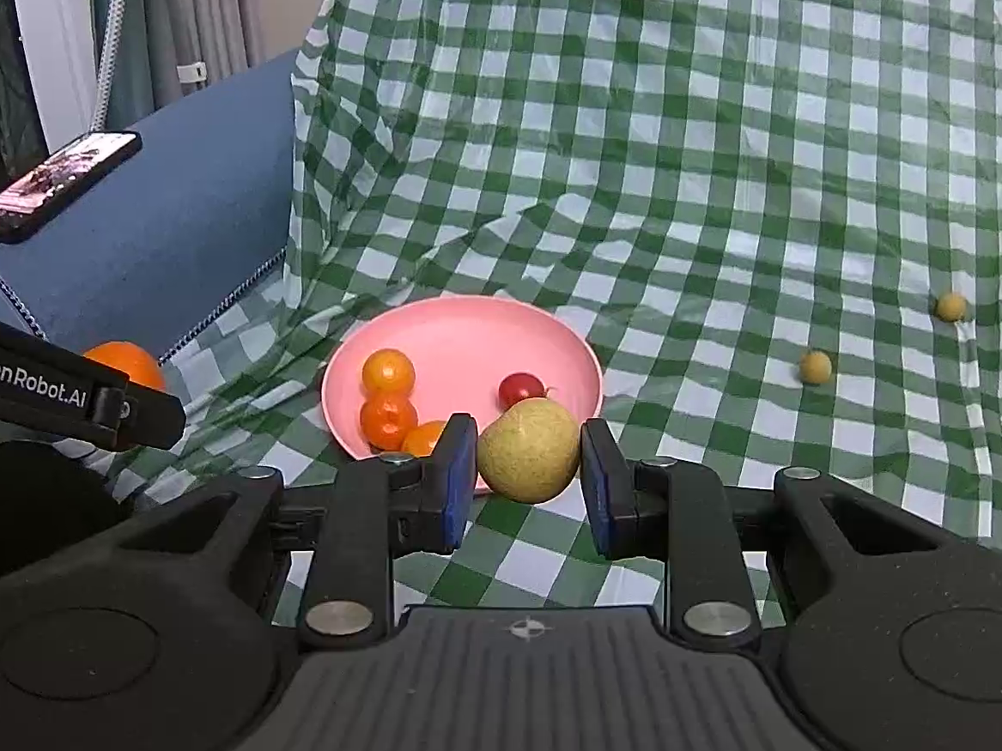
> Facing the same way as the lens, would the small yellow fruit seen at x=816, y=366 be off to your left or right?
Right.
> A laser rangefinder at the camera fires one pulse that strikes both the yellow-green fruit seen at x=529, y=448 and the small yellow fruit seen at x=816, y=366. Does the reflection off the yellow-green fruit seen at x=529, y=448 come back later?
No.
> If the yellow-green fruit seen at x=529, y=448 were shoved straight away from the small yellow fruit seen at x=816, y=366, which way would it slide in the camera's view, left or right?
Left.
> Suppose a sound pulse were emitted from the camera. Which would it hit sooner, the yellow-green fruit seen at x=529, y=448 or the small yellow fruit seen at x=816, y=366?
The yellow-green fruit.
